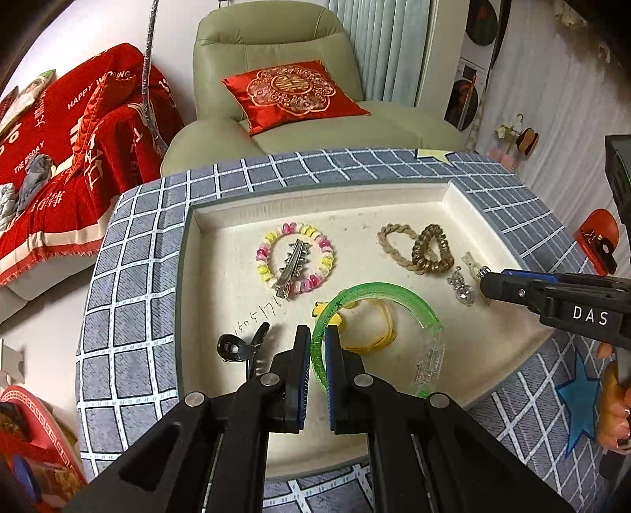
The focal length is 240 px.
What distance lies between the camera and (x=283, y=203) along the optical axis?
21.9 cm

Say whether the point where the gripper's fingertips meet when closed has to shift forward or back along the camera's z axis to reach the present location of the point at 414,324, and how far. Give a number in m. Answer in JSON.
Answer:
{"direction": "forward", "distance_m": 0.037}

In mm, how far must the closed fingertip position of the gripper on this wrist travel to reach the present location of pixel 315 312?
38

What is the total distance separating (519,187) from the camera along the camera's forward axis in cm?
35.8

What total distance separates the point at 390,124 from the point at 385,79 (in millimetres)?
495

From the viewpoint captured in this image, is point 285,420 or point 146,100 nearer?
point 285,420

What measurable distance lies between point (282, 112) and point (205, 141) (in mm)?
271

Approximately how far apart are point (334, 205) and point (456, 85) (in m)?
1.677

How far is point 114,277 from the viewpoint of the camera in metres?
0.173

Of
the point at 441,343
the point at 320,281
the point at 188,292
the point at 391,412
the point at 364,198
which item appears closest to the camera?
the point at 391,412

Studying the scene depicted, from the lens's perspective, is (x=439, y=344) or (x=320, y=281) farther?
(x=320, y=281)

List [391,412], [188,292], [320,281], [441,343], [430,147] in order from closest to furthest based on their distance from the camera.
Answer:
[391,412], [441,343], [188,292], [320,281], [430,147]

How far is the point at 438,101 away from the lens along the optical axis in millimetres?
943

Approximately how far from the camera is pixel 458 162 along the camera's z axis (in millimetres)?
368

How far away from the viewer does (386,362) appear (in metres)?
0.150

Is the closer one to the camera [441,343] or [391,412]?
[391,412]

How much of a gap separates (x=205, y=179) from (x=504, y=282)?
1.101ft

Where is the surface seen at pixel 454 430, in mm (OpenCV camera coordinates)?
(38, 45, 49)

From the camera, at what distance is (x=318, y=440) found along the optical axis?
11.8cm

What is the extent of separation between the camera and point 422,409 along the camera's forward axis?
64 millimetres

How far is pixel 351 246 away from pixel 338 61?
1144mm

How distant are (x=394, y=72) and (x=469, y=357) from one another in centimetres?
121.1

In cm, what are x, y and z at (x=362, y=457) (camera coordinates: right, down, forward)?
(2.1, 9.0, 9.0)

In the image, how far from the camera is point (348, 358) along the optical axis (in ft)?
0.312

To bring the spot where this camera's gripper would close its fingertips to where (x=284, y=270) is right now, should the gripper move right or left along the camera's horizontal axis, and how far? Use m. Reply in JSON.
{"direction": "left", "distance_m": 0.025}

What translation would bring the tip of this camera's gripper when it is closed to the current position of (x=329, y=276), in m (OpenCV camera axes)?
(0.009, -0.030, 0.060)

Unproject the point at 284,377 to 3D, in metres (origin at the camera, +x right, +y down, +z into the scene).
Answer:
(-0.012, 0.039, 0.081)
